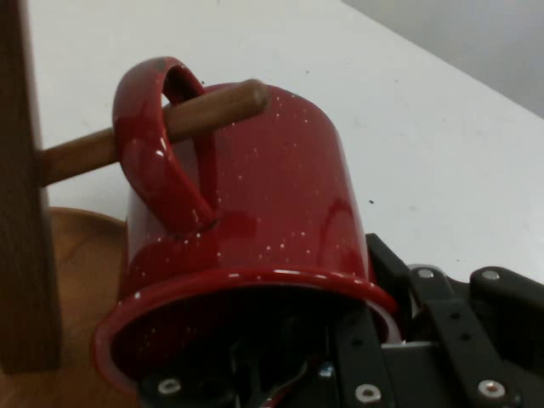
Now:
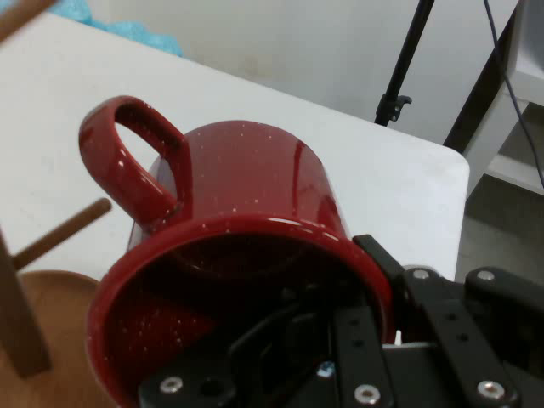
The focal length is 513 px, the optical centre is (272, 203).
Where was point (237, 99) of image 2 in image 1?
[394, 60]
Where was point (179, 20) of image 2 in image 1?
out of view
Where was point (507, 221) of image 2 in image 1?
out of view
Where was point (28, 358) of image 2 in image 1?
[27, 350]
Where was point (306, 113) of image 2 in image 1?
[484, 100]
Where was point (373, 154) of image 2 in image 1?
out of view
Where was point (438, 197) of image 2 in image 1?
out of view
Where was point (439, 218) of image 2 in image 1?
out of view
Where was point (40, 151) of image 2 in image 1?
[130, 58]
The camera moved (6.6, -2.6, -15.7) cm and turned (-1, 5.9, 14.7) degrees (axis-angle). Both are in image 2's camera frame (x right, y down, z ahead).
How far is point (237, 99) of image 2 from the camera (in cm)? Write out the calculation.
In image 1: (394, 60)
Lens distortion: small
Corrected for the turn = (394, 60) rotated by (1, -5.9, -14.7) degrees = (300, 33)
Disparity in y = 33 - 99 = -66 px
Pixels from centre = 33 - 203 = -170 px
Depth = (focal length · move down - pixels from centre · move ahead) / disparity = (513 · (-2.6) - (-170) · (-15.7)) / (-66) = (-1333.8 - 2669) / (-66) = -4002.8 / (-66) = 60.6 cm
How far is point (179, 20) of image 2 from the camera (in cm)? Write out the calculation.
In image 1: out of view, so can't triangulate
Depth ≈ 103.5 cm
